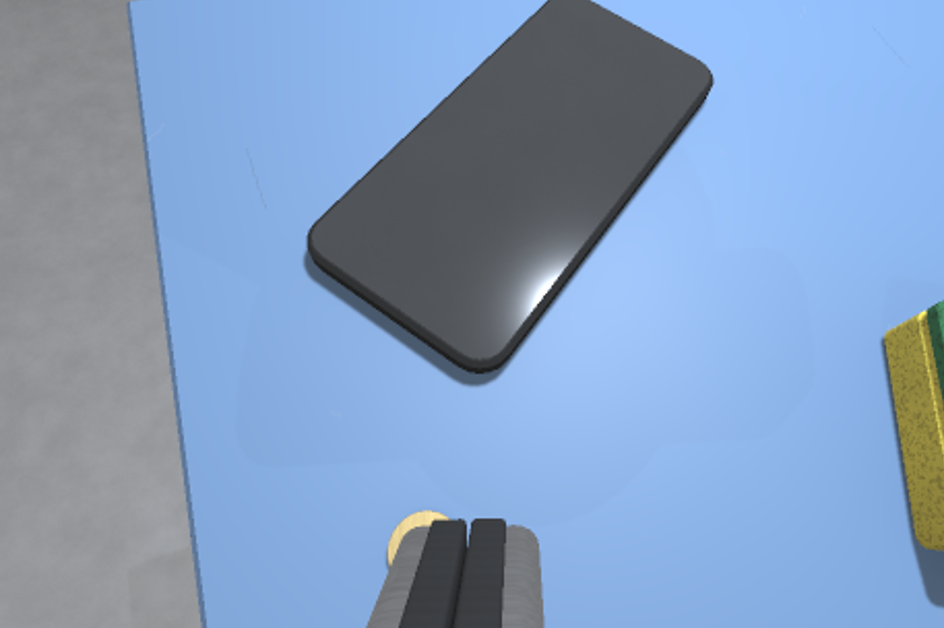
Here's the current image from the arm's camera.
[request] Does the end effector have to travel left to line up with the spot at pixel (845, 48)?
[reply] No
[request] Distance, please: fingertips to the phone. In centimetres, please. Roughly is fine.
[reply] 11
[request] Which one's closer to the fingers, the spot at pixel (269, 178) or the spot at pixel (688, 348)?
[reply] spot at pixel (688, 348)
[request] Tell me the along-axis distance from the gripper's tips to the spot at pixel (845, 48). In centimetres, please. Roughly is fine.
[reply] 14
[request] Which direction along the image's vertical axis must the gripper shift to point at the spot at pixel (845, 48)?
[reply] up
